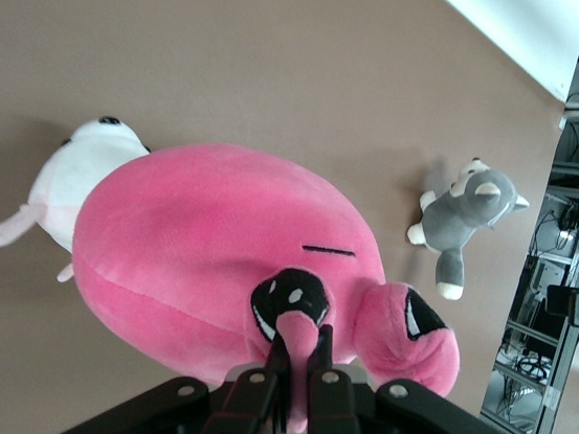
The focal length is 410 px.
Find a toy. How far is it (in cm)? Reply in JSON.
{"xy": [224, 248], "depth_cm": 17.1}
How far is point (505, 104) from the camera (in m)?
0.936
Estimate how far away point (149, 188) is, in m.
0.181
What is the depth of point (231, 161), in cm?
19.8
